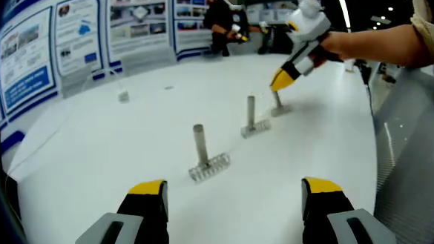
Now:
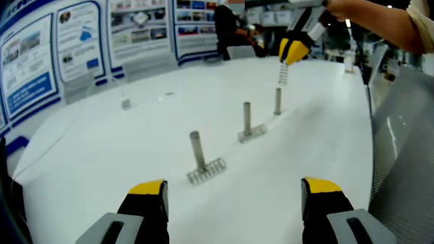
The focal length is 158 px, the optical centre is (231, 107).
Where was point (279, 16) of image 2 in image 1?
[279, 14]
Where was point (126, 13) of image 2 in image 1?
[125, 7]
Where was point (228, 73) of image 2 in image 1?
[227, 68]
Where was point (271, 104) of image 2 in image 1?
[273, 100]
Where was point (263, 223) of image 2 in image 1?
[270, 221]
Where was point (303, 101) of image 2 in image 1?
[304, 98]
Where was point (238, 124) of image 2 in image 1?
[241, 119]
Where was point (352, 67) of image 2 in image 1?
[352, 66]
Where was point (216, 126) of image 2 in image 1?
[217, 121]
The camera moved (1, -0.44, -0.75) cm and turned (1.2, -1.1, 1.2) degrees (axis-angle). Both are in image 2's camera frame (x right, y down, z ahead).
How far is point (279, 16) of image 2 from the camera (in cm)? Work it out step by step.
Same point in image 1: (279, 14)
Lens distortion: too large to triangulate
Depth by eye ≈ 224.0 cm
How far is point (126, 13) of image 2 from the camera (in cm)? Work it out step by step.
Same point in image 1: (125, 7)
Lens distortion: too large to triangulate
Depth by eye ≈ 146.6 cm
